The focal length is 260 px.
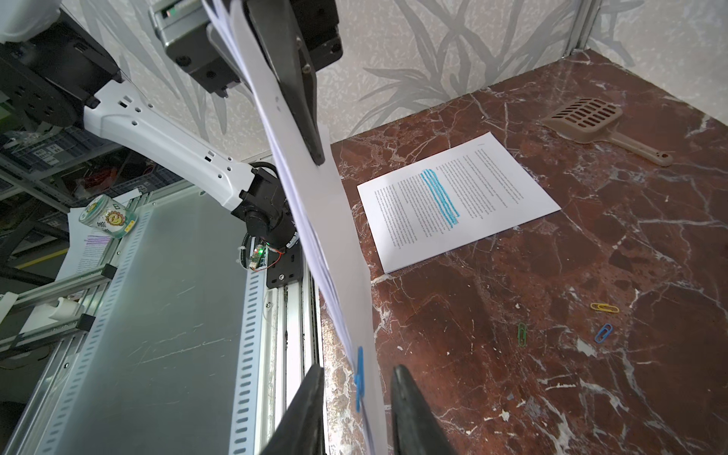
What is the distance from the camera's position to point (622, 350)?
0.30 metres

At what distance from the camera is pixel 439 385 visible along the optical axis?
32.9 centimetres

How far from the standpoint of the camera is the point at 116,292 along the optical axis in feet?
1.96

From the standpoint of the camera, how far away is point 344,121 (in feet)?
2.35

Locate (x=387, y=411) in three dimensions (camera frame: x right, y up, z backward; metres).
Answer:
(0.041, -0.219, -0.330)

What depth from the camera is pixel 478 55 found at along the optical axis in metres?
0.64

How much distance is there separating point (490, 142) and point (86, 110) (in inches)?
24.82

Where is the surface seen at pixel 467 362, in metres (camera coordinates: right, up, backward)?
(0.147, -0.162, -0.335)

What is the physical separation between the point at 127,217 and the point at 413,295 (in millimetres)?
800

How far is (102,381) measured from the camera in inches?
18.61

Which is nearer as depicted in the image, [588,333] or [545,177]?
[588,333]

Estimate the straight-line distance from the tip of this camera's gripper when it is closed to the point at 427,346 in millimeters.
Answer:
298

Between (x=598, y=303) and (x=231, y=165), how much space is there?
54.0cm

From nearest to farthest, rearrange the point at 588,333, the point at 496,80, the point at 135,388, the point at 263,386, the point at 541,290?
the point at 588,333 < the point at 541,290 < the point at 263,386 < the point at 135,388 < the point at 496,80

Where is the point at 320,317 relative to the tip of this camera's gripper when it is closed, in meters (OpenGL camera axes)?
(-0.060, -0.085, -0.332)

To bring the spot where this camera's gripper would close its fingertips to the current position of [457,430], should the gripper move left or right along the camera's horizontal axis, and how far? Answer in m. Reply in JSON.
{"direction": "right", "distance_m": 0.119}

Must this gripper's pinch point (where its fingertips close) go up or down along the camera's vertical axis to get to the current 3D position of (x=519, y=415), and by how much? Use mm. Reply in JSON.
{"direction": "down", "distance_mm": 148}

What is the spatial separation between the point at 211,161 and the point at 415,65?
527 mm

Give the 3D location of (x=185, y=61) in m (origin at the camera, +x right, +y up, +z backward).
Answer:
(-0.100, 0.092, -0.150)

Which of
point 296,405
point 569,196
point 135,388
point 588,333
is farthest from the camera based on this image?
point 135,388

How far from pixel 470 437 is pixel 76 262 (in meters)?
1.01

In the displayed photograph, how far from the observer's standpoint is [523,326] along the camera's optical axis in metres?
0.34

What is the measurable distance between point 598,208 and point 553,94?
294mm

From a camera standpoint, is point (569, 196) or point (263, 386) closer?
point (263, 386)

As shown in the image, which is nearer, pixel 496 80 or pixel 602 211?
pixel 602 211

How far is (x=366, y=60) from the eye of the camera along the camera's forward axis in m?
0.61

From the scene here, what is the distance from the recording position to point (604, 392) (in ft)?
0.93
